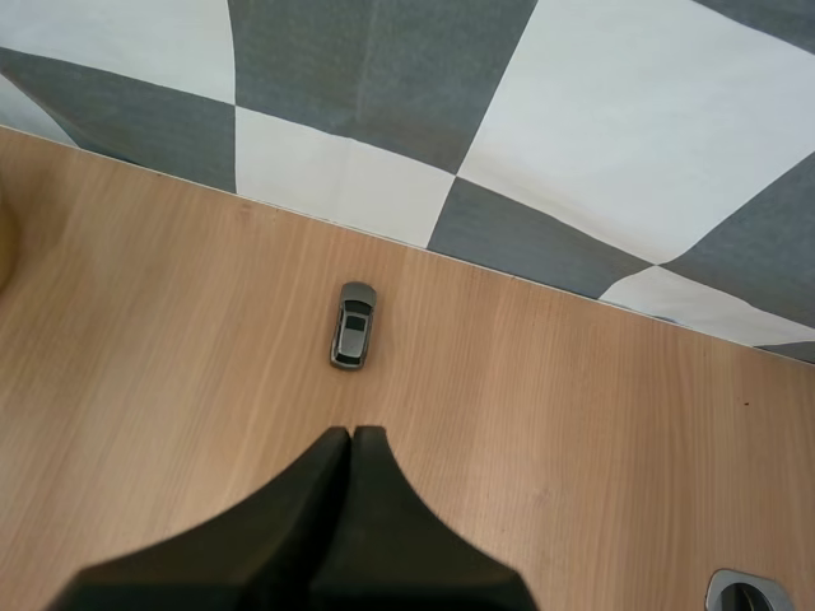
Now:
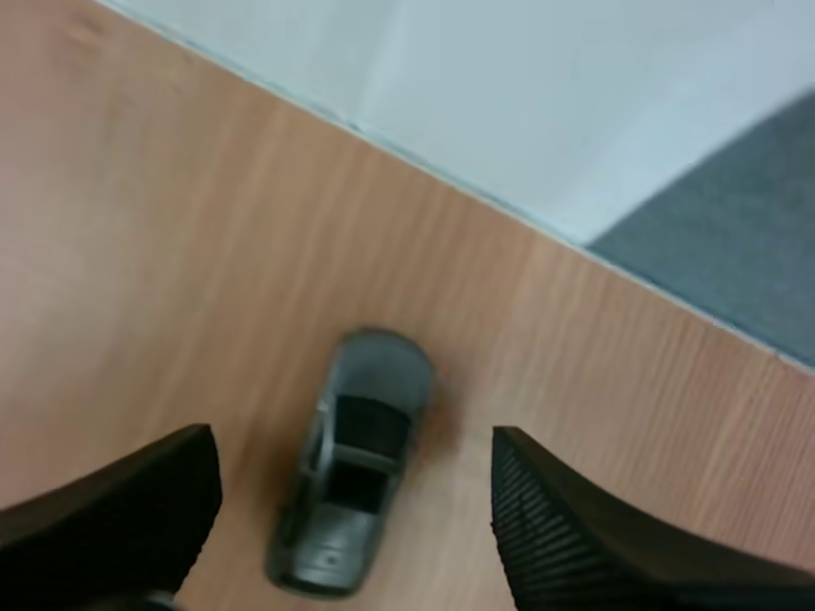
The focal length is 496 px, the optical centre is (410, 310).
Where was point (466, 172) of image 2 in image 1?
[376, 230]
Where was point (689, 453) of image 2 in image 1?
[485, 317]
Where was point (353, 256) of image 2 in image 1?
[342, 263]
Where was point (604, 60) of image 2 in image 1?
[400, 188]
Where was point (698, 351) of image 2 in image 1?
[480, 279]
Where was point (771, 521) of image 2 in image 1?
[527, 340]
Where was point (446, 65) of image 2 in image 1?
[360, 197]
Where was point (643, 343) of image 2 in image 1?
[457, 279]
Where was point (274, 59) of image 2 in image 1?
[306, 205]
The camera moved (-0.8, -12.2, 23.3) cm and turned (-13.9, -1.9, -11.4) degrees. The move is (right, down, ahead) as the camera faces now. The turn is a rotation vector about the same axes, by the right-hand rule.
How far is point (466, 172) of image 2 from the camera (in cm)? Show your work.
Same point in image 1: (376, 230)
Lens distortion: small
With the camera's turn undone = (376, 230) rotated by (13.9, 1.9, 11.4) degrees = (421, 96)
Shift in y = 96 − 172 = -76 px
Pixels from centre = 96 − 310 = -214 px
Depth = (focal length × move down − pixels from centre × move ahead) ÷ shift = (496 × (-12.2) − (-214) × 23.3) ÷ (-76) = (-6051.2 − (-4986.2)) ÷ (-76) = -1065 ÷ (-76) = 14.0 cm
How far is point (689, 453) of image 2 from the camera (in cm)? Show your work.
Same point in image 1: (485, 317)
Lens distortion: small
With the camera's turn undone = (485, 317) rotated by (13.9, 1.9, 11.4) degrees = (513, 212)
Shift in y = 212 − 453 = -241 px
Pixels from centre = 212 − 310 = -98 px
Depth = (focal length × move down − pixels from centre × move ahead) ÷ shift = (496 × (-12.2) − (-98) × 23.3) ÷ (-241) = (-6051.2 − (-2283.4)) ÷ (-241) = -3767.8 ÷ (-241) = 15.6 cm
